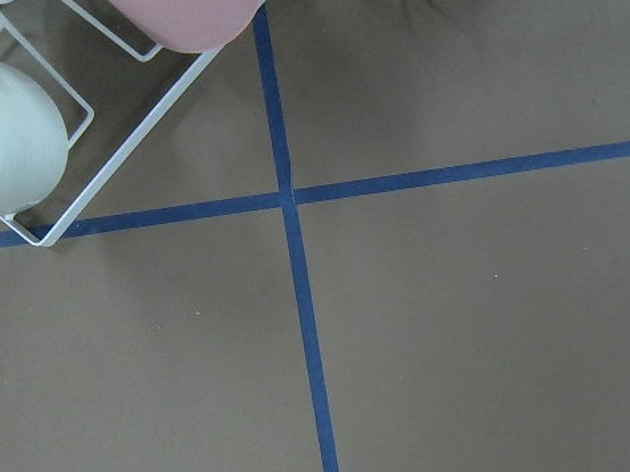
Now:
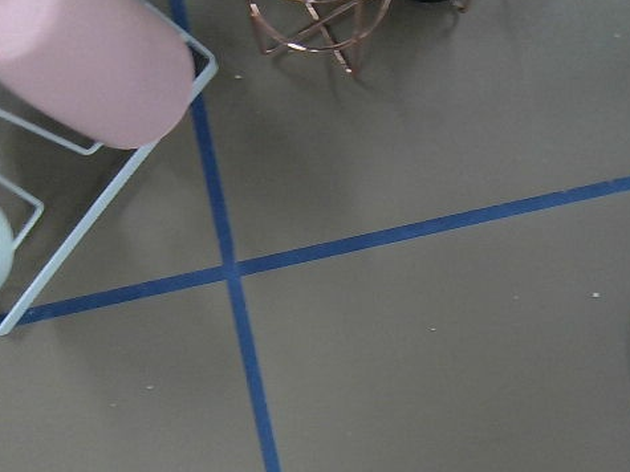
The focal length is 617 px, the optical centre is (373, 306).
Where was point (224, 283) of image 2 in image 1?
[279, 210]
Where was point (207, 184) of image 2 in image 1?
[268, 104]
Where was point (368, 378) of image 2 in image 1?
[422, 322]
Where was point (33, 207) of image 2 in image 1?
[85, 112]
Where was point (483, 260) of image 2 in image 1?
[553, 207]
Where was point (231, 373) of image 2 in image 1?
[280, 305]
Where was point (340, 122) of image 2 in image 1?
[413, 47]
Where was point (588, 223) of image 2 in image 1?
out of view
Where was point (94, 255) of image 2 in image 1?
[146, 170]
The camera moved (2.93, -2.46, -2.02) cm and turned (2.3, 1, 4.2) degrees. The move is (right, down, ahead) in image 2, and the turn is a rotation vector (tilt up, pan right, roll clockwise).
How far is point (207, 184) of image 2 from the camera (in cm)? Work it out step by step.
Same point in image 1: (268, 104)
Lens distortion: small
With the camera's turn undone = (268, 104) rotated by (-2.3, -1, -4.2) degrees = (245, 139)
Shift in y = 139 - 184 = -45 px
Pixels from centre = 139 - 306 = -167 px
Depth = (focal length * move down - pixels from centre * move ahead) / shift = (617 * (-2.46) - (-167) * (-2.02)) / (-45) = (-1517.82 - 337.34) / (-45) = -1855.16 / (-45) = 41.2 cm
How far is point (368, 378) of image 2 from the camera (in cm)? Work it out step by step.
Same point in image 1: (422, 322)
Lens distortion: small
With the camera's turn undone = (422, 322) rotated by (-2.3, -1, -4.2) degrees = (413, 344)
Shift in x = 413 - 368 = 45 px
Pixels from centre = 413 - 373 = 40 px
Depth = (focal length * move right - pixels from centre * move ahead) / shift = (617 * 2.93 - 40 * (-2.02)) / 45 = (1807.81 - (-80.8)) / 45 = 1888.61 / 45 = 42.0 cm
